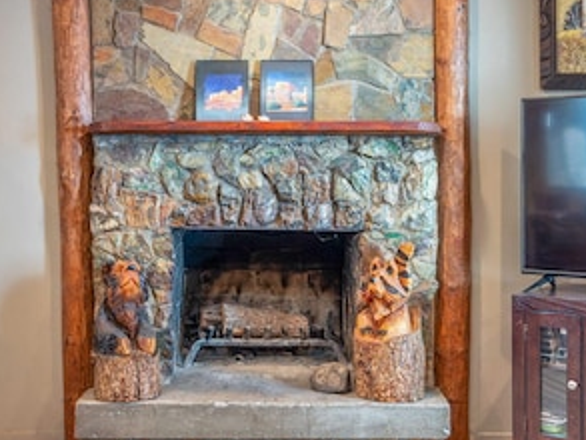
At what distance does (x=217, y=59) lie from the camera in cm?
344

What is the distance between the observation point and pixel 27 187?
137 inches

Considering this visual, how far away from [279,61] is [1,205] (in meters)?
1.30

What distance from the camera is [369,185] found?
3342 mm

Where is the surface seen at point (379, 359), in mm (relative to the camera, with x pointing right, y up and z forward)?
(321, -518, 3192)

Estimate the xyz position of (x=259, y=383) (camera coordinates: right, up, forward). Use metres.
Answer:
(-0.14, -0.65, 3.41)

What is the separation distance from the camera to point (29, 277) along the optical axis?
139 inches

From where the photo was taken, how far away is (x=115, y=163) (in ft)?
10.9

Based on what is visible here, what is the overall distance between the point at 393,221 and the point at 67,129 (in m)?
1.35

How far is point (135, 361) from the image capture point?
316 centimetres

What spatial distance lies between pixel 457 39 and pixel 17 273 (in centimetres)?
206

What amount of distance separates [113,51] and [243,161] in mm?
723

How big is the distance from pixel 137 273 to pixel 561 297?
1583 millimetres

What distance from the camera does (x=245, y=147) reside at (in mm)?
3333

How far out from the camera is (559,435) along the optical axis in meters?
3.12

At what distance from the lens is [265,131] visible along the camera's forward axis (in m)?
3.26

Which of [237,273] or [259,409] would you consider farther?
[237,273]

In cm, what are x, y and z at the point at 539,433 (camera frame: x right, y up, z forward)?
(90, -78, 315)

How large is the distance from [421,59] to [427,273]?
2.88 ft
